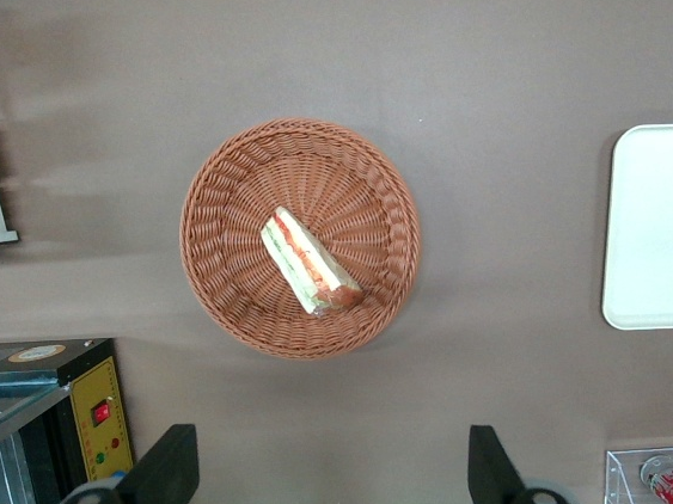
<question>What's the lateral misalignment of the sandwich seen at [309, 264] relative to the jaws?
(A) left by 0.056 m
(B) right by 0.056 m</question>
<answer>(A)</answer>
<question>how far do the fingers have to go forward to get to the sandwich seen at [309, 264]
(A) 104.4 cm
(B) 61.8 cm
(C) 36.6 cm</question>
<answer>(C)</answer>
